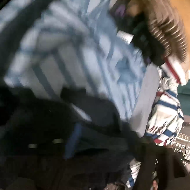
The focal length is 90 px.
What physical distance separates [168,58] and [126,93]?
354 mm

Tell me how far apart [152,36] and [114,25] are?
0.100 meters

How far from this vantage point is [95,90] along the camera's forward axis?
0.202 metres

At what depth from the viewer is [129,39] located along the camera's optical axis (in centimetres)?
19.2

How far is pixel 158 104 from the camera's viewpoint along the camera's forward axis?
44.9 cm

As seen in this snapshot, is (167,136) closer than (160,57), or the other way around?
(160,57)

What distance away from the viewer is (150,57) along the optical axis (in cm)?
26.4

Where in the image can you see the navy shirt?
(92, 109)

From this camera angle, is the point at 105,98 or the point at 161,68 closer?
the point at 105,98

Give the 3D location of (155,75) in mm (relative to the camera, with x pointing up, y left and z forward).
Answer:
(118, -350, 431)

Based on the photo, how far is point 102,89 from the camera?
0.217 metres

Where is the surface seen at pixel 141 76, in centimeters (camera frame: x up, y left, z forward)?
(7.2, -17.8, 31.2)

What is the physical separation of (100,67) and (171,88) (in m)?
0.538

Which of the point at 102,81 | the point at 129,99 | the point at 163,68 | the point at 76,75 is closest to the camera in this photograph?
the point at 76,75

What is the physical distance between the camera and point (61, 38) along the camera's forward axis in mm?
129

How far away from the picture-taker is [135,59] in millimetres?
238

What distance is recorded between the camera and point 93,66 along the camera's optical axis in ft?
0.623

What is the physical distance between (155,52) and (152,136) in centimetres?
48.3
